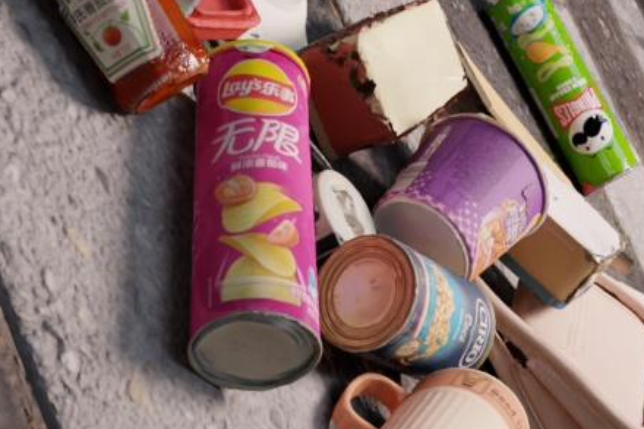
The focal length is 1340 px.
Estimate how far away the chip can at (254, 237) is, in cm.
76.4
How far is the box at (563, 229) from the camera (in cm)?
106.2
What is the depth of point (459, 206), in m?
0.910
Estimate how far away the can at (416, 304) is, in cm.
85.2
